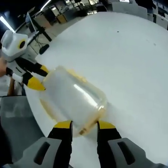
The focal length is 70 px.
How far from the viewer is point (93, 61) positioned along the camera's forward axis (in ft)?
0.87

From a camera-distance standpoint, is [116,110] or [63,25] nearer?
[116,110]

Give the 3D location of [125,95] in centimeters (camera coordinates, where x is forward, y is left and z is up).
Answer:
(18.1, -11.4, -3.2)

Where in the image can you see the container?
(72, 100)

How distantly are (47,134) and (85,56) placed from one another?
1.125 feet

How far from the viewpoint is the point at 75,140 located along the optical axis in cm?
17.3

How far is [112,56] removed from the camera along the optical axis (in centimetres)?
24.5

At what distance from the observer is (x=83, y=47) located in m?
0.32

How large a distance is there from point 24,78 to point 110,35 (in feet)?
1.29

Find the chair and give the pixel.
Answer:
(16,115)

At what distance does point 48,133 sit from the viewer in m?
0.21

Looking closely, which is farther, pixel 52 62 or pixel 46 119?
pixel 52 62

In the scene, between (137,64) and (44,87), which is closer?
(44,87)

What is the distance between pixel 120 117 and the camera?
0.16 meters

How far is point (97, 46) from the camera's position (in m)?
0.29

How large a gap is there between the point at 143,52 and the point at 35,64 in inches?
15.60

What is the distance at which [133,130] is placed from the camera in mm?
133

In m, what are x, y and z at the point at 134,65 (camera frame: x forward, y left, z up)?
(0.202, -0.170, 0.062)

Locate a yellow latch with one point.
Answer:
(87, 128)

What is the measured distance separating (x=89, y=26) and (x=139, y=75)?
1.578 ft
